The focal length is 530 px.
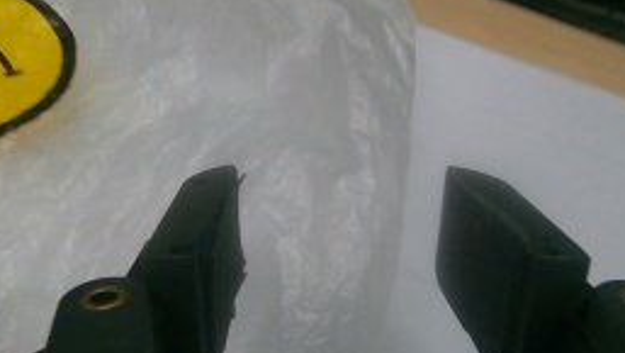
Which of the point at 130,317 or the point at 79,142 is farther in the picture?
the point at 79,142

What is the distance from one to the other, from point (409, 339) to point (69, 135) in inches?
5.35

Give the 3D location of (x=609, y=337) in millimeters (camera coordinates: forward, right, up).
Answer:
(64, 36, -20)

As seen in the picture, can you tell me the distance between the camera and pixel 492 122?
0.239 m

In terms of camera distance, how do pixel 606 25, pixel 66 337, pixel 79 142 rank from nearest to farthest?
pixel 66 337 → pixel 79 142 → pixel 606 25

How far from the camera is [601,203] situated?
0.710 feet

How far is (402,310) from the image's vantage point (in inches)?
6.69

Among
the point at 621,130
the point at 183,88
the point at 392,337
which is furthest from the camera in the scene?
the point at 621,130

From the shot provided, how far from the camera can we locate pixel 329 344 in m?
0.155

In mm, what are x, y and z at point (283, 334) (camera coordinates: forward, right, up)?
(153, -9, -46)

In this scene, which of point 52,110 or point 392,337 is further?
point 52,110

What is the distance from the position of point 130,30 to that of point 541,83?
0.640 ft

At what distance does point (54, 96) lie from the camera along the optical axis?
7.69 inches

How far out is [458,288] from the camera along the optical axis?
95mm

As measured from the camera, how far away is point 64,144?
0.601 ft

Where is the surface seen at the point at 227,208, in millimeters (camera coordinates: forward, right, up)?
(90, -15, -5)

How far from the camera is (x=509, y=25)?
0.332m

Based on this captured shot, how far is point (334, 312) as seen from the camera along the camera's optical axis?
162 millimetres

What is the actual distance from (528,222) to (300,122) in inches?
5.37

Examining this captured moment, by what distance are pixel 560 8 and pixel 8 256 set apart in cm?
188.1

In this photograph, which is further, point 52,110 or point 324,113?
point 324,113

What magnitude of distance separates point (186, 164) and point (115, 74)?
0.054 meters

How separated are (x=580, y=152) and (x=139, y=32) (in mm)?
198
